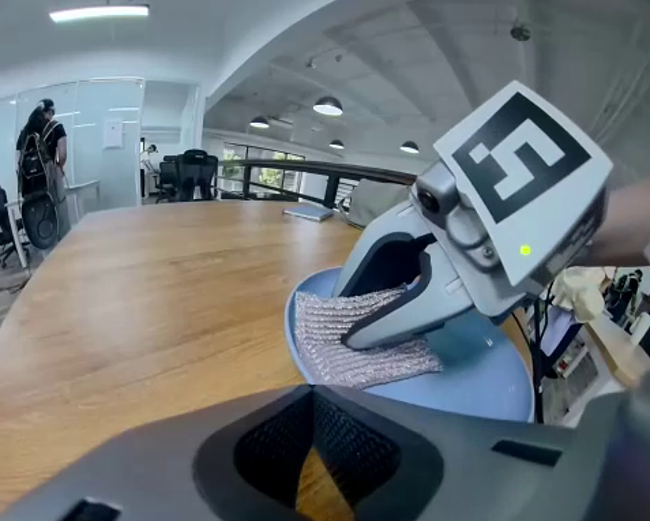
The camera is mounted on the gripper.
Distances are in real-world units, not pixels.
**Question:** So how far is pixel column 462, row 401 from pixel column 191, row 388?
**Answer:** 21.8 centimeters.

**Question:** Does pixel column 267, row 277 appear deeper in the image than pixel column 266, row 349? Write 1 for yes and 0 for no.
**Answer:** 1

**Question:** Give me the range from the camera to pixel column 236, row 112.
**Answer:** 481.9 centimeters.

